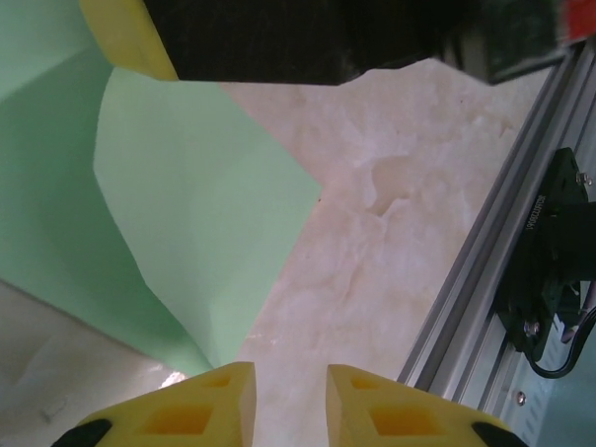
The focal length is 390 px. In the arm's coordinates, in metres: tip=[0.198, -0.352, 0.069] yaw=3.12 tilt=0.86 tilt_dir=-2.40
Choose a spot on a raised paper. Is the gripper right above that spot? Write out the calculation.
Raised paper: at (196, 216)
Going straight down, the gripper lands at: (190, 349)
Offset right in the picture ≈ 0.001 m
Offset up in the picture ≈ 0.047 m
Picture right, in the arm's axes = (cos(yaw), sin(yaw)) = (cos(3.12), sin(3.12)) = (-1.000, 0.022)
Picture up, in the arm's axes = (-sin(yaw), cos(yaw)) = (-0.022, -1.000)
Move = offset right × picture right + offset up × picture up = 0.001 × (-1.000, 0.022) + 0.047 × (-0.022, -1.000) = (-0.002, -0.047) m
New position = tip + move = (0.198, -0.352) + (-0.002, -0.047) = (0.196, -0.399) m
Distance to move = √((-0.002)² + (-0.047)²) = 0.047 m
Lined up (within 0.02 m)? 0.047 ≥ 0.02, so no
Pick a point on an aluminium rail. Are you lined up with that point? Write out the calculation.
Aluminium rail: at (491, 267)
Going straight down, the gripper lands at: (190, 349)
Offset right in the picture ≈ 0.222 m
Offset up in the picture ≈ 0.035 m
Picture right, in the arm's axes = (cos(yaw), sin(yaw)) = (cos(3.12), sin(3.12)) = (-1.000, 0.022)
Picture up, in the arm's axes = (-sin(yaw), cos(yaw)) = (-0.022, -1.000)
Move = offset right × picture right + offset up × picture up = 0.222 × (-1.000, 0.022) + 0.035 × (-0.022, -1.000) = (-0.223, -0.030) m
New position = tip + move = (0.198, -0.352) + (-0.223, -0.030) = (-0.025, -0.382) m
Distance to move = √((-0.223)² + (-0.030)²) = 0.225 m
Lined up (within 0.02 m)? 0.225 ≥ 0.02, so no
